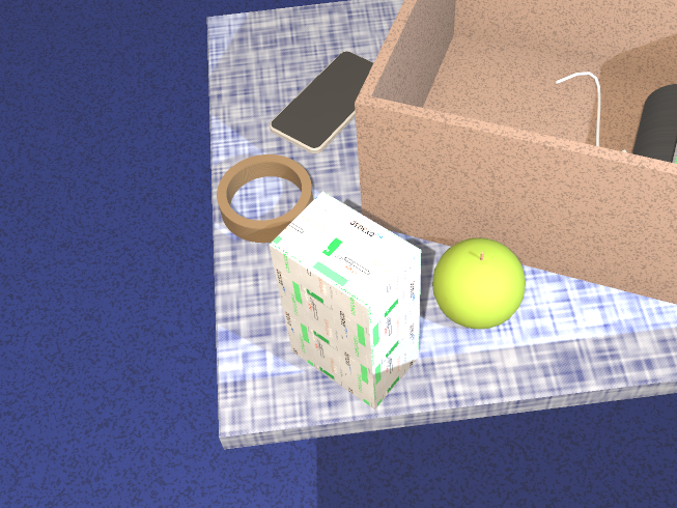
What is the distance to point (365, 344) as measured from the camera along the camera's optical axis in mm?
684

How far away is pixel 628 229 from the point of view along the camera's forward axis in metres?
0.755

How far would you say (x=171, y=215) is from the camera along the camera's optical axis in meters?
2.074

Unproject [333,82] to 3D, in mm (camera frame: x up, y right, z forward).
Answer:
(192, -6, 994)

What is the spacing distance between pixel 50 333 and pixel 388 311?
1406 mm

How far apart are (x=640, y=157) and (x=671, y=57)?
1.025 ft

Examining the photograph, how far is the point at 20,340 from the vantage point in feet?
6.245

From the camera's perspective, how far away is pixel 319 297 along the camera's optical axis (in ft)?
2.225

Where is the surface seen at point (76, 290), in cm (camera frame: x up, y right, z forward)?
(-8.1, -57.9, 196.8)

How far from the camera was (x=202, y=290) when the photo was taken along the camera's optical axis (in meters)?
1.948

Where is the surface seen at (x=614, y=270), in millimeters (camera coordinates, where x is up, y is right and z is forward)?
(-15, 250, 806)

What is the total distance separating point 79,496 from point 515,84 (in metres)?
1.185

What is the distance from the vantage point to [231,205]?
913 millimetres

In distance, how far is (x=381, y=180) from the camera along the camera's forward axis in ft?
2.700

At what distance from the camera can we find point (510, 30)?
1000 millimetres
